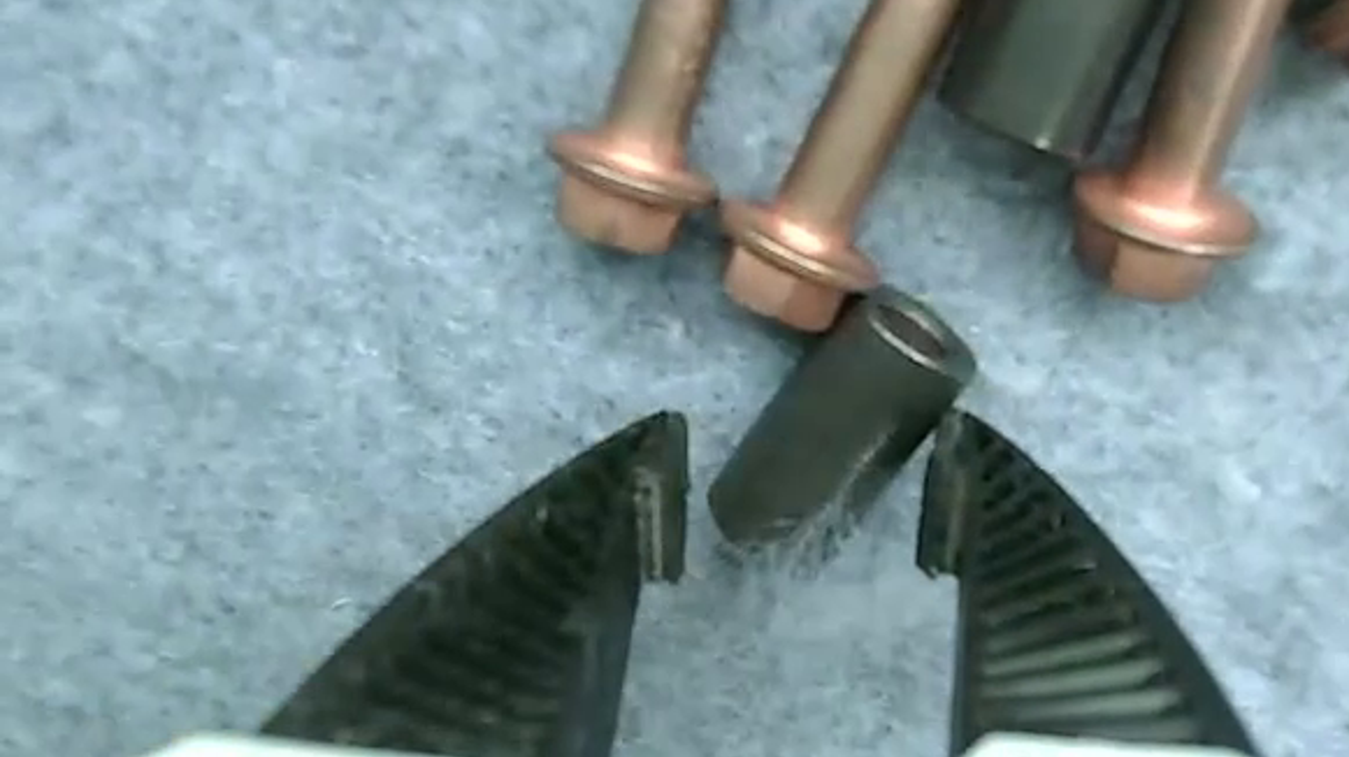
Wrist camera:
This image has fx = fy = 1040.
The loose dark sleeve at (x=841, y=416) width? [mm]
roughly 16mm
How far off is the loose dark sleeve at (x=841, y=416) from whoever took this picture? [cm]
I'd estimate 11.3cm.
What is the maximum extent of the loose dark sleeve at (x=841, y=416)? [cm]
I'd say 3.5cm.
